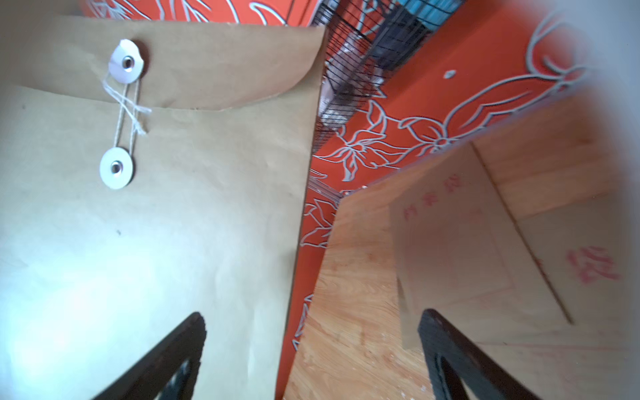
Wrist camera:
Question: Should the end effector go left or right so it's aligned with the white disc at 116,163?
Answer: left

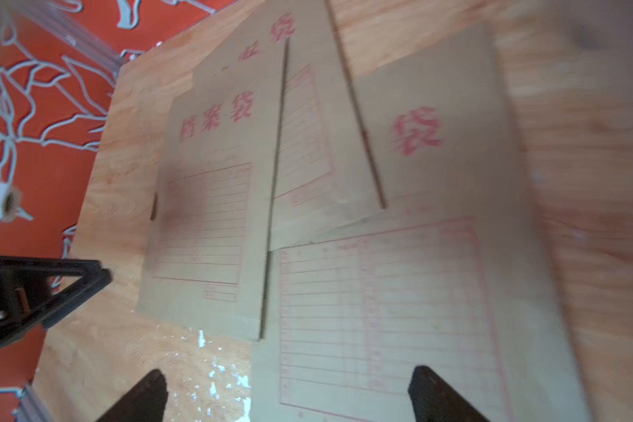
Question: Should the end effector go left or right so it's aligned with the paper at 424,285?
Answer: right

